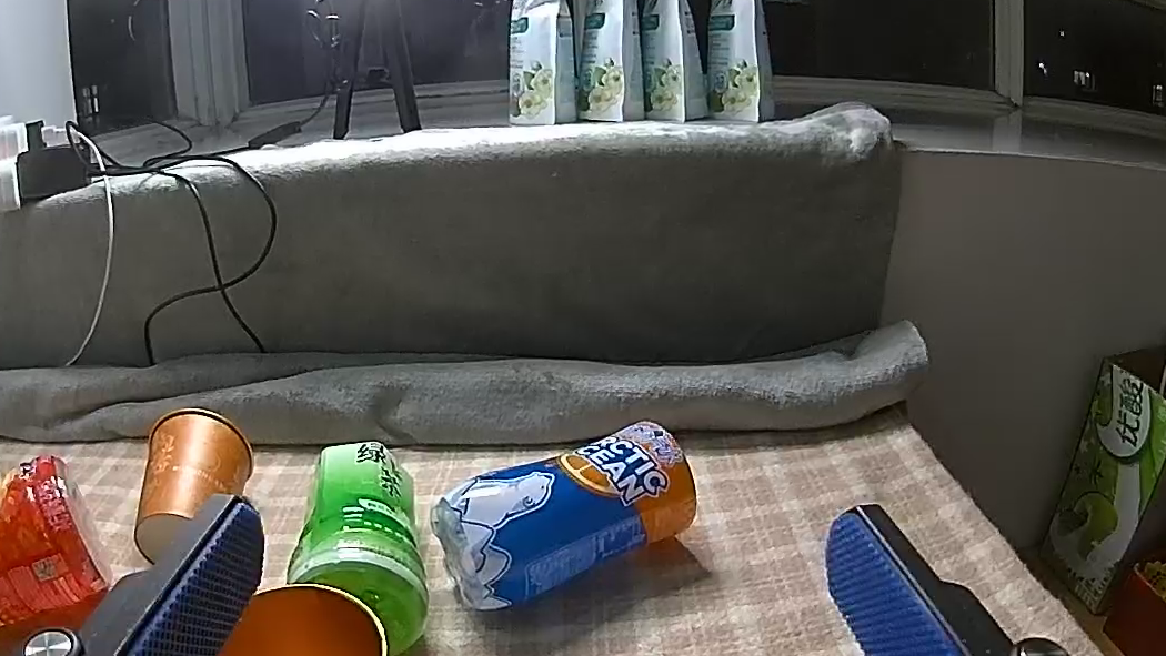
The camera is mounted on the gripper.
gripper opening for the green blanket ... Not found
the blue bottle width, estimated ... 60 mm
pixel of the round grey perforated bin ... Round grey perforated bin not visible
pixel of the rolled grey blanket ... [425, 394]
